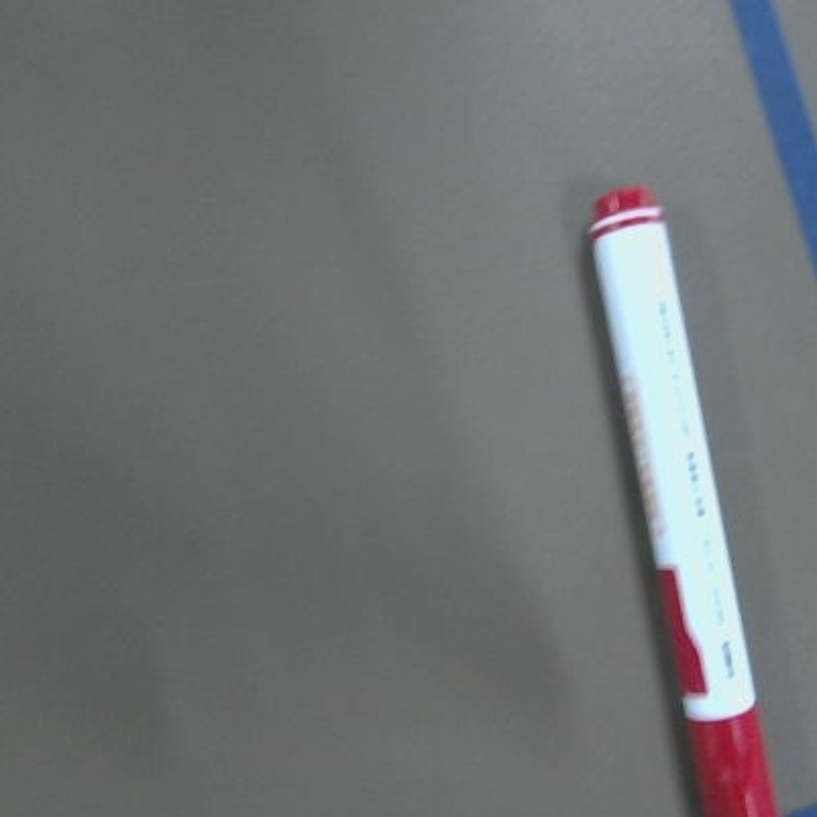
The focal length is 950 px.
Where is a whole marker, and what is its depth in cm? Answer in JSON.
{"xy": [630, 237], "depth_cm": 19.6}
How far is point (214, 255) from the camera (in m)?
0.196
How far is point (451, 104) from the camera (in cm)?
20.1
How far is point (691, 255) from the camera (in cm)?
20.7
